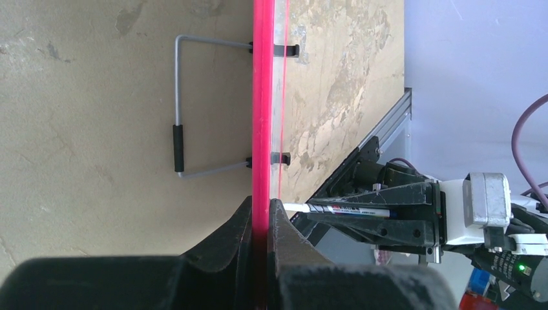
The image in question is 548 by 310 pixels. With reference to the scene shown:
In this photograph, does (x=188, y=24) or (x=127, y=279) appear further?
(x=188, y=24)

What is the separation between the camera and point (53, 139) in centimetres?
22.7

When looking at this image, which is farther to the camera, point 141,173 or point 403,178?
point 403,178

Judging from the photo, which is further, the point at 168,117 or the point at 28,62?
the point at 168,117

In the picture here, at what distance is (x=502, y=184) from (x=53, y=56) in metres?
0.368

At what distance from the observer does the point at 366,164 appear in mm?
598

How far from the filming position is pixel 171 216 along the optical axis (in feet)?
1.068

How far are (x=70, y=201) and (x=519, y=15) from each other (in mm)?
748

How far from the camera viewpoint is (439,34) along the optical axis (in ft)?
2.005

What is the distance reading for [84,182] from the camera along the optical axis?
0.826ft

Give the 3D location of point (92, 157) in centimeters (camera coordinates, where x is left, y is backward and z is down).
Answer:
(17.0, -25.1, 0.0)

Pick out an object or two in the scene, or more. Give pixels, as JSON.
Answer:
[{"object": "wire stand", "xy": [179, 129]}]

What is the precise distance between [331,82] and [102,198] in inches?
15.12

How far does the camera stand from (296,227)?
1.696ft

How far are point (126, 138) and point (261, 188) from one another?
22.3cm

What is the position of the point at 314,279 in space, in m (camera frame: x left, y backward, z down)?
(-0.004, -0.032, 0.014)

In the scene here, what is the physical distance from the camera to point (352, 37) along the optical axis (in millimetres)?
497

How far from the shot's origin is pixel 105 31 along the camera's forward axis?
0.766 feet
